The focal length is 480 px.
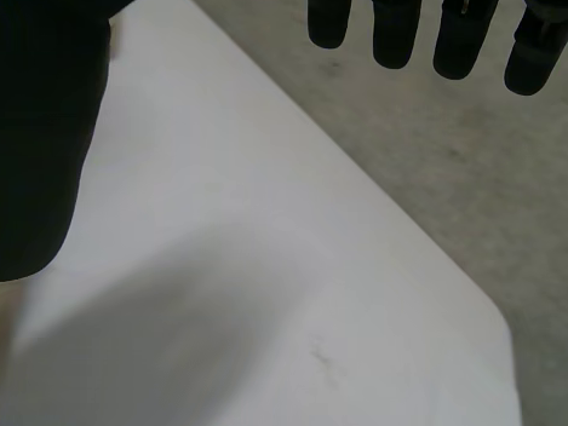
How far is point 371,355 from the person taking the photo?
39.6 centimetres

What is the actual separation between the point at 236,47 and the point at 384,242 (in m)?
0.352

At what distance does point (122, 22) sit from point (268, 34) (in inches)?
9.21

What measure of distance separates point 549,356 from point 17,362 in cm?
71.9

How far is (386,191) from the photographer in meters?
0.698

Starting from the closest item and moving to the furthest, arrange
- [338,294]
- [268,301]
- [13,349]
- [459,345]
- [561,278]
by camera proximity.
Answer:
[13,349], [268,301], [338,294], [459,345], [561,278]

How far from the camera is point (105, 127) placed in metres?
0.372

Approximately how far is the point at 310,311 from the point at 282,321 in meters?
0.037

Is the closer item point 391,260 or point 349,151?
point 391,260

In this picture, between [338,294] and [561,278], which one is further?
[561,278]

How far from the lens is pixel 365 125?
26.68 inches

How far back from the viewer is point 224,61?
2.052 ft

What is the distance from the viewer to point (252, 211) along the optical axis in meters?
0.428

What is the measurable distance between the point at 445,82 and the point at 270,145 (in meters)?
0.256

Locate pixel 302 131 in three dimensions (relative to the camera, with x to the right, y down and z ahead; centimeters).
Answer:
(2.5, -10.8, 64.0)

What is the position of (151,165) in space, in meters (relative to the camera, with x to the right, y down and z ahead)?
(-0.102, -0.037, 0.377)

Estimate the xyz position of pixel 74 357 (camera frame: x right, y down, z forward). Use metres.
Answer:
(-0.104, 0.072, 0.237)

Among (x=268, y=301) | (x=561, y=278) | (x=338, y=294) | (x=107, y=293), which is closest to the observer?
(x=107, y=293)

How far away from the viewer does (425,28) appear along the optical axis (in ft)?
1.994

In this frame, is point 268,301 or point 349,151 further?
point 349,151

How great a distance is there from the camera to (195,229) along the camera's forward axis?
0.360m

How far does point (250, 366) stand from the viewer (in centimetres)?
30.4

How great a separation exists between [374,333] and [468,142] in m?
0.338
